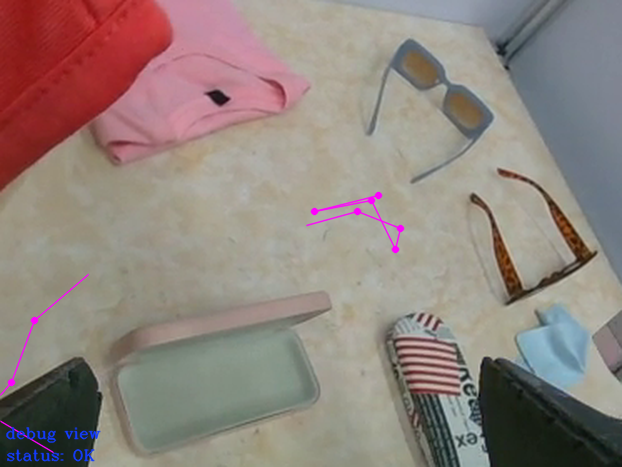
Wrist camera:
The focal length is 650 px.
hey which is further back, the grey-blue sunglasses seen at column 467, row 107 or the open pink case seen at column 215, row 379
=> The grey-blue sunglasses.
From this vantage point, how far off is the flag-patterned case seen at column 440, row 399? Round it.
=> 0.56 m.
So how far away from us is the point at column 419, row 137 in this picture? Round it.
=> 0.80 m.
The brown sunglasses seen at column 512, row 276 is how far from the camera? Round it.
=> 0.71 m.
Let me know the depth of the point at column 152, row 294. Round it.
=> 0.52 m.
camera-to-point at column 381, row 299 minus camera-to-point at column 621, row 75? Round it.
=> -0.28 m.
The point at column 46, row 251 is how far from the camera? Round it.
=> 0.50 m.
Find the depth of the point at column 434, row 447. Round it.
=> 0.54 m.
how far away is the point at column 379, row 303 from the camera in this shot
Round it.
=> 0.63 m.
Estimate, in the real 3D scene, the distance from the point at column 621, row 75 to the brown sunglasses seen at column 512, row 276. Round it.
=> 0.39 m.
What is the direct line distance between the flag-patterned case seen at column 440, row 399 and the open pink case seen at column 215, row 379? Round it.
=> 0.20 m.
